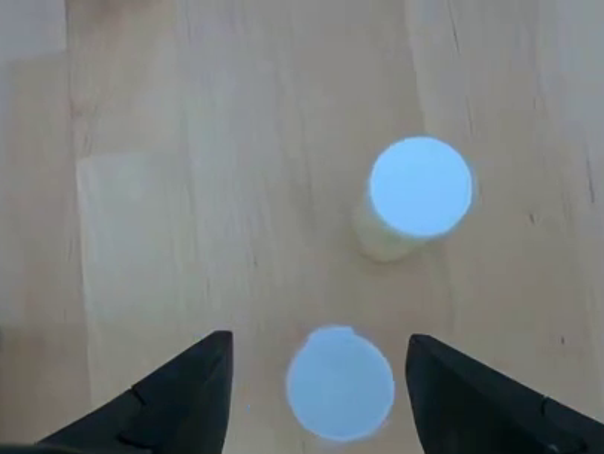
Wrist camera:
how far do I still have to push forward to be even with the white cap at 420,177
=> ~2.7 centimeters.
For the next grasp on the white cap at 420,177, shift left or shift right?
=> Right.
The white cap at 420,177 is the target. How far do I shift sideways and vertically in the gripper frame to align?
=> 2.6 centimeters to the right, 3.6 centimeters up.
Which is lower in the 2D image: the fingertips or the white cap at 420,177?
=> The fingertips.
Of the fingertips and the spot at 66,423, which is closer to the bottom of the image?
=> The spot at 66,423.
